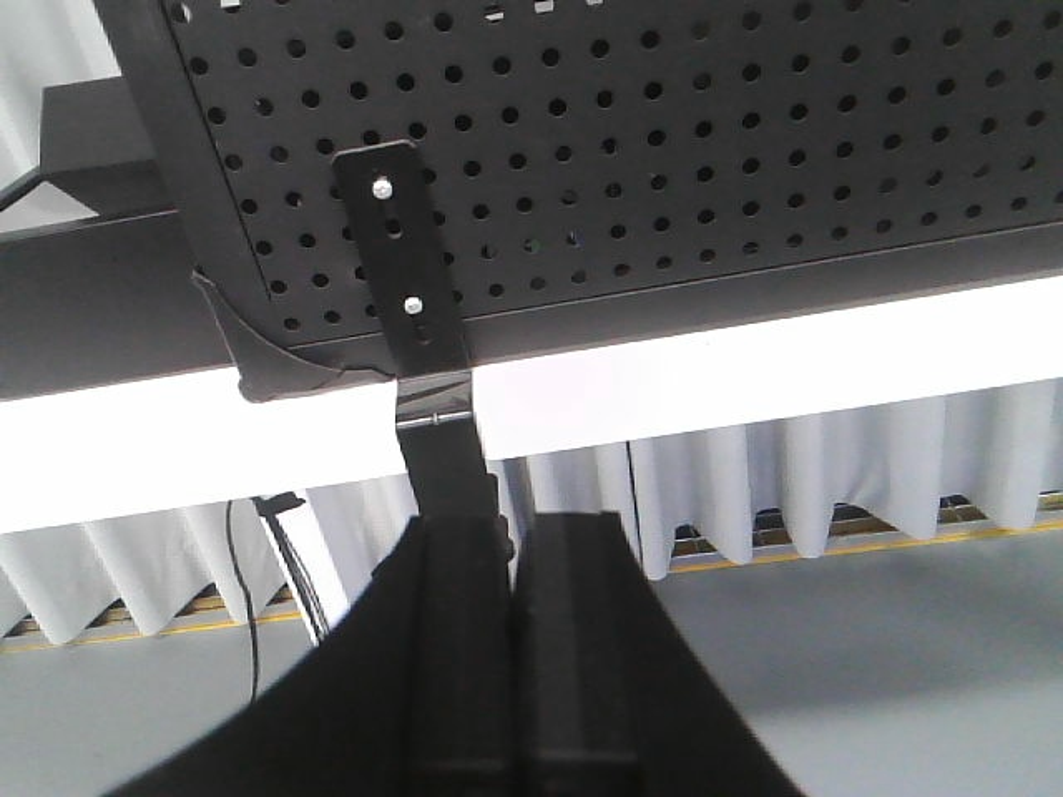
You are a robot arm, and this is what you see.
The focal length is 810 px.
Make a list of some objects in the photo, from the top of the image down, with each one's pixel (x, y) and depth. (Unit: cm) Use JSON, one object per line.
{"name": "black perforated metal panel", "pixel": [572, 150], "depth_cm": 28.8}
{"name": "white pleated curtain", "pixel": [999, 449], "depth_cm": 122.3}
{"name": "white pleated curtain", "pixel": [155, 563], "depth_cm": 133.7}

